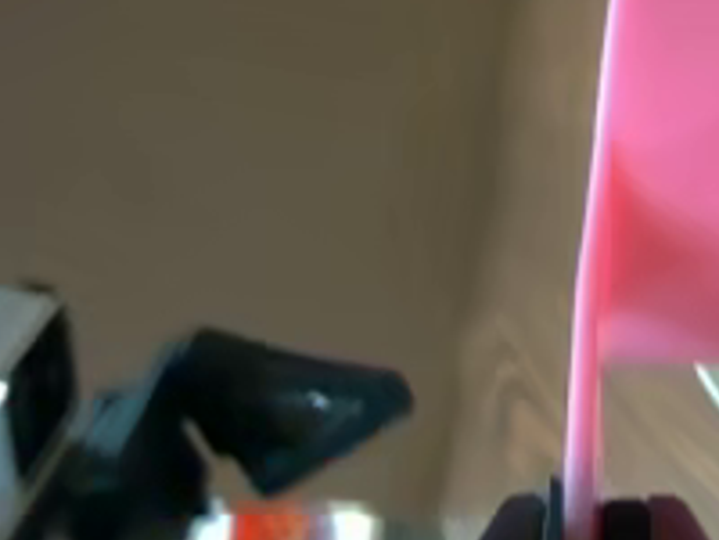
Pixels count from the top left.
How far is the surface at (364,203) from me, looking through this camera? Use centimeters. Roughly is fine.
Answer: 107 cm
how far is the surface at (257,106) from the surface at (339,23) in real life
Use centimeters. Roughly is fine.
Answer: 10 cm
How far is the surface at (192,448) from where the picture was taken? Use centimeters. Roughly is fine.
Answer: 43 cm
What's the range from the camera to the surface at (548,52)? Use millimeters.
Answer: 893 mm
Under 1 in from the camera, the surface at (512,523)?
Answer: No
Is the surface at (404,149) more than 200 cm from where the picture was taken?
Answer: No
